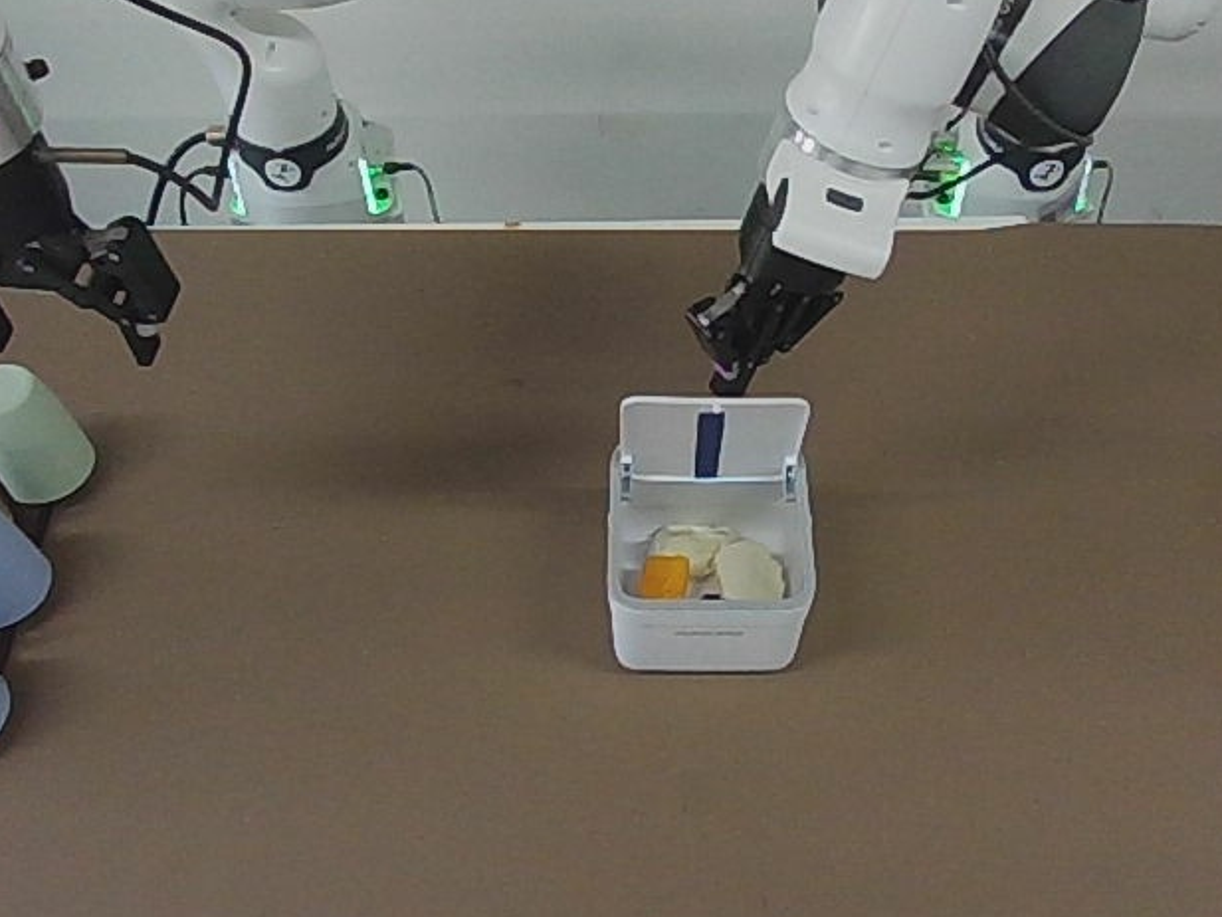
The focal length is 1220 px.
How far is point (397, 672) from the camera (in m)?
0.95
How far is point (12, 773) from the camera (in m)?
0.90
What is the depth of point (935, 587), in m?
1.01
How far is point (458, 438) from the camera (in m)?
1.09
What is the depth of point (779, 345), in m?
0.81
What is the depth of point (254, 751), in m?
0.91
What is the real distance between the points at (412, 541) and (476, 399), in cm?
15.9
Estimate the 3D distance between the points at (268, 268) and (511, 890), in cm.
67.2
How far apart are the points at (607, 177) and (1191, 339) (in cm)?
109.3
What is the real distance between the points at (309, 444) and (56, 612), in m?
0.24
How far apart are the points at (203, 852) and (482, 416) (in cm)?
42.9
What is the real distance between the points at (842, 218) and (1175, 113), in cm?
151.9
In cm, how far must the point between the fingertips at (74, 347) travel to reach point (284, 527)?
31.6
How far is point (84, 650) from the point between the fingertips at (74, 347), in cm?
32.2
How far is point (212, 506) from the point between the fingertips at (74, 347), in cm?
32.3
